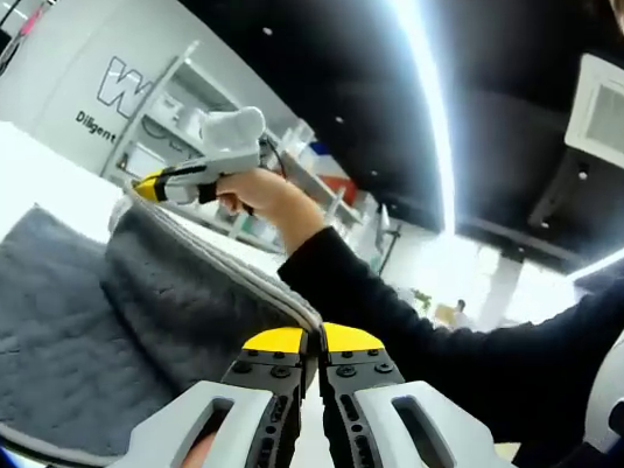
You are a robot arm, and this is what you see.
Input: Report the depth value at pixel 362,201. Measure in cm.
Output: 471.0 centimetres
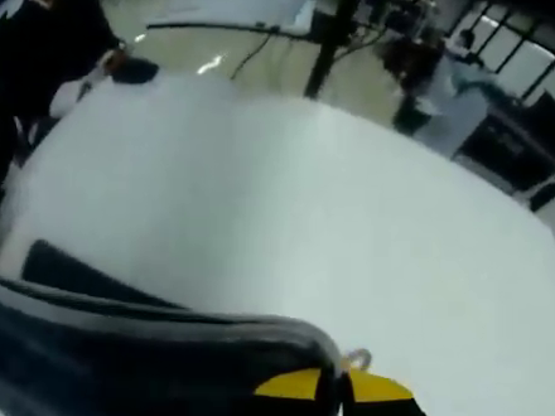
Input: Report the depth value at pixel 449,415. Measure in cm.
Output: 17.6 centimetres
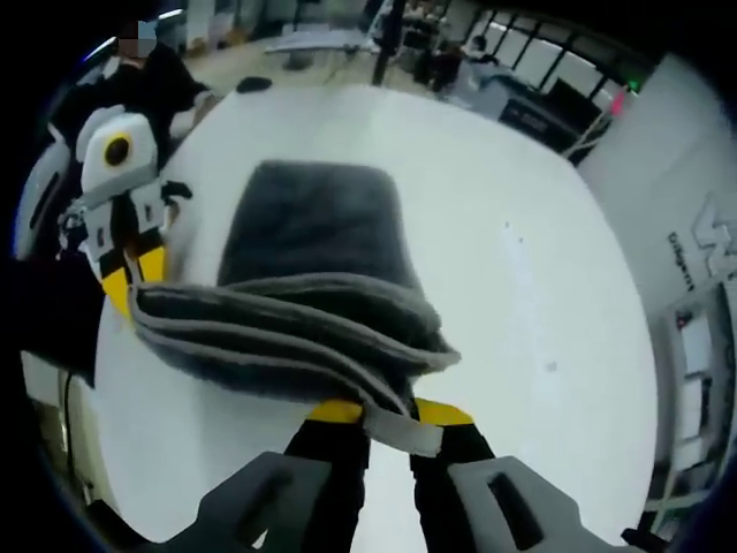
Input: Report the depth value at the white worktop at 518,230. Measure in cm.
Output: 35.2 centimetres
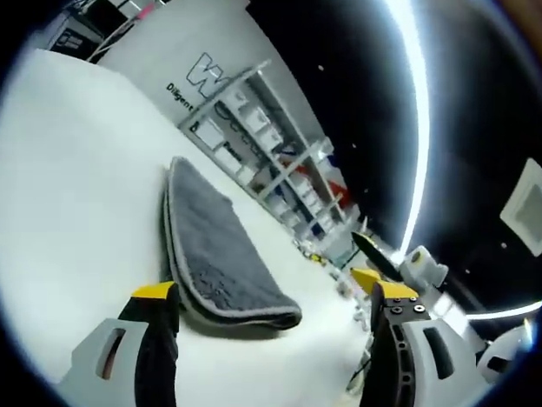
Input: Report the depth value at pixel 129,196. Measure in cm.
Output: 16.3 centimetres
